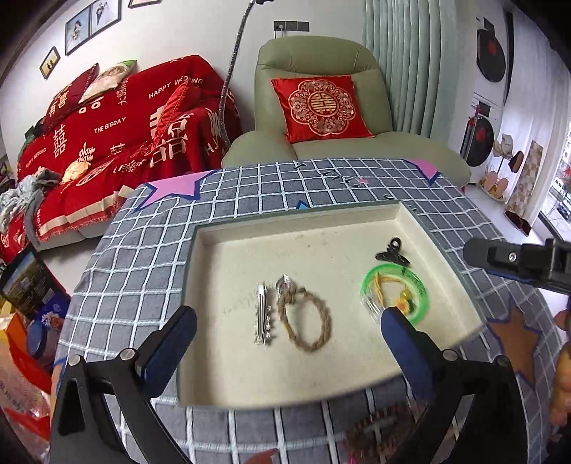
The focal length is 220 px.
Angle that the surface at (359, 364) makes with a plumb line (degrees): 89
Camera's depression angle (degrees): 42
